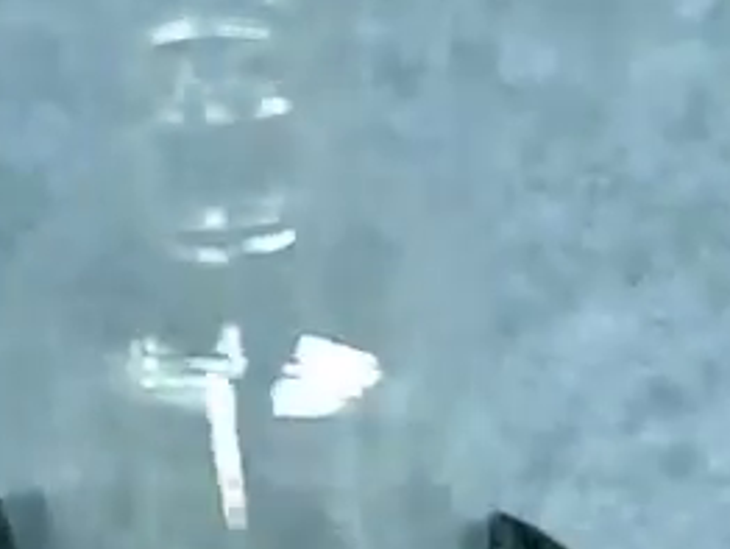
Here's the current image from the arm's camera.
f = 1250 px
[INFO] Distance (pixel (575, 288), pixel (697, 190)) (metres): 0.016
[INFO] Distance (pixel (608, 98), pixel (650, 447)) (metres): 0.041
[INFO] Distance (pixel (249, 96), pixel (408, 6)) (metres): 0.019
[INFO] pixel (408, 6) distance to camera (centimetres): 13.1
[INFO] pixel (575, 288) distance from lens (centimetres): 14.2
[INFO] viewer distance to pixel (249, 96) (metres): 0.131
